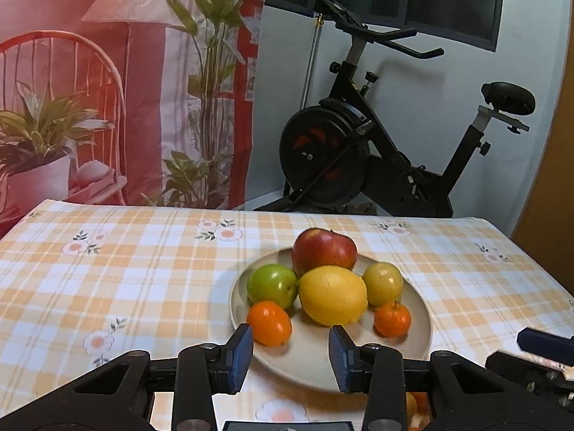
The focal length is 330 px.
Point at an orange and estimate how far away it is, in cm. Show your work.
Position in the image: (270, 322)
Edge pixels: (260, 301), (278, 345)
Apparent size = √((278 - 260)² + (345 - 301)²) = 48 px
Physical size ≈ 4.1 cm
Depth = focal length · physical size / apparent size = 330 · 4.1 / 48 = 28.2 cm
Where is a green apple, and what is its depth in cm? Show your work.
Position in the image: (275, 283)
Edge pixels: (248, 281), (297, 289)
Apparent size = √((297 - 248)² + (289 - 281)²) = 50 px
Physical size ≈ 4.6 cm
Depth = focal length · physical size / apparent size = 330 · 4.6 / 50 = 30.4 cm
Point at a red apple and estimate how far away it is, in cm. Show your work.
Position in the image: (316, 248)
Edge pixels: (291, 254), (355, 245)
Apparent size = √((355 - 291)² + (254 - 245)²) = 65 px
Physical size ≈ 6.7 cm
Depth = focal length · physical size / apparent size = 330 · 6.7 / 65 = 34.0 cm
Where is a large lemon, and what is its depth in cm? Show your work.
Position in the image: (330, 293)
Edge pixels: (300, 298), (366, 291)
Apparent size = √((366 - 300)² + (298 - 291)²) = 66 px
Physical size ≈ 6.0 cm
Depth = focal length · physical size / apparent size = 330 · 6.0 / 66 = 30.0 cm
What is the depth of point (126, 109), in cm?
59.1
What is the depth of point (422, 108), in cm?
128.4
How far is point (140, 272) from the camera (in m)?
0.346
